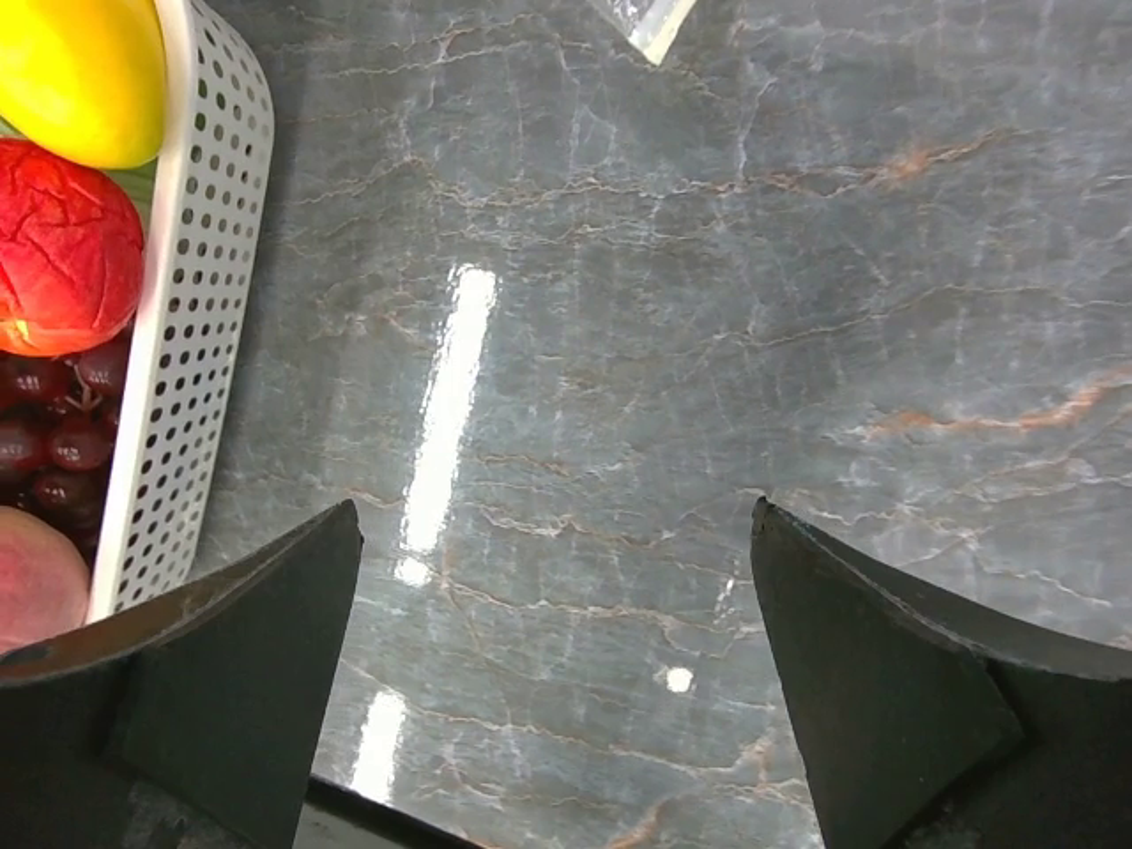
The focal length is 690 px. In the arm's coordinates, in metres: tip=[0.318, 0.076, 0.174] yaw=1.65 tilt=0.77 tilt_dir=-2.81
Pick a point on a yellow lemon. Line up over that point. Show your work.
Yellow lemon: at (80, 61)
Where the gripper would land: (642, 428)
Gap right in the image: about -0.150 m
Gap up in the image: about 0.120 m
Image right, in the arm's axes = (cos(yaw), sin(yaw)) = (cos(1.65), sin(1.65)) = (-0.079, 0.997)
Image up, in the arm's axes = (-sin(yaw), cos(yaw)) = (-0.997, -0.079)
Move = gap right * image right + gap up * image up = -0.150 * (-0.079, 0.997) + 0.120 * (-0.997, -0.079) = (-0.108, -0.159) m
Goal = tip + move = (0.318, 0.076) + (-0.108, -0.159) = (0.210, -0.083) m
Length of the move = sqrt((-0.108)^2 + (-0.159)^2) = 0.192 m
Lined up to begin with (within 0.02 m)? 0.192 >= 0.02, so no
